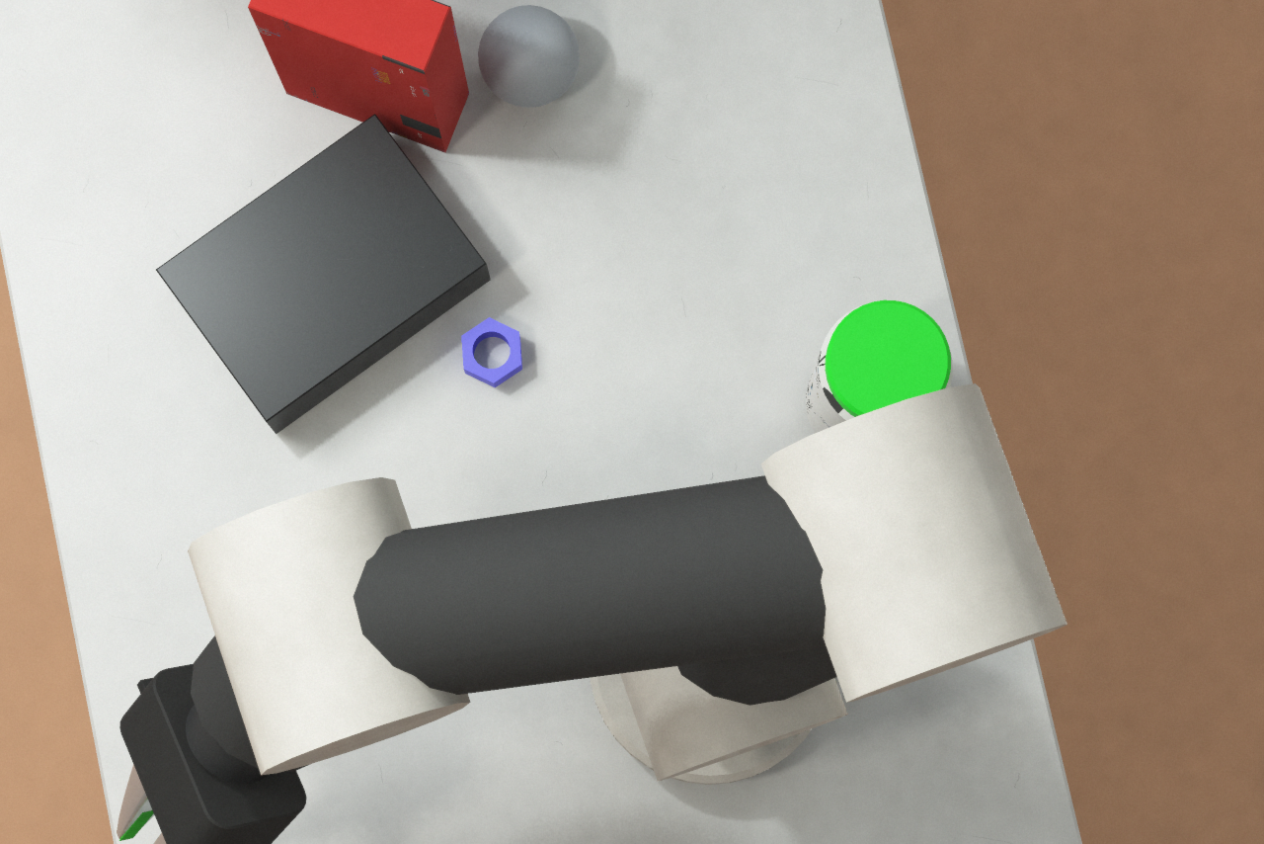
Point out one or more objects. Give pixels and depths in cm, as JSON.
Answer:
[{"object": "nut", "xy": [484, 333], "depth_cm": 163.7}, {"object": "box", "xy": [325, 273], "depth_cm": 161.0}]

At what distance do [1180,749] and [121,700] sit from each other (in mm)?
1058

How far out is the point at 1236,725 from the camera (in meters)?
2.388

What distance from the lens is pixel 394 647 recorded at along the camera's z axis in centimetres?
130.9

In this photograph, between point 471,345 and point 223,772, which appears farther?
point 471,345

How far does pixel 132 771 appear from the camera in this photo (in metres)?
1.487

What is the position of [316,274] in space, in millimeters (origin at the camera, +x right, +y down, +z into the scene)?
(-172, -81, 1610)

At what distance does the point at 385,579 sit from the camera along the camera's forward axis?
1312mm

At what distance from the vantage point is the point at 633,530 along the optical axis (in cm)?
127.9

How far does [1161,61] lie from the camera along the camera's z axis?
8.104 feet

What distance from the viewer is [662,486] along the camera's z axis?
164.0 centimetres

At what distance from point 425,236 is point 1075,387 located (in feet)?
3.113

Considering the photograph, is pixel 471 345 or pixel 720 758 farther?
pixel 471 345

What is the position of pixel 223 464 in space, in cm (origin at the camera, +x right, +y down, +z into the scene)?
(-22.7, 2.3, 164.2)

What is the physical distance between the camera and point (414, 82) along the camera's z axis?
5.011 feet

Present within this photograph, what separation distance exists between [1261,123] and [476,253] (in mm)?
1058

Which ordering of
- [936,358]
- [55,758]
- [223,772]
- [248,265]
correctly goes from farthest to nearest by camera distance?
[55,758]
[248,265]
[936,358]
[223,772]

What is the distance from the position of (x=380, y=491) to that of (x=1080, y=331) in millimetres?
1201
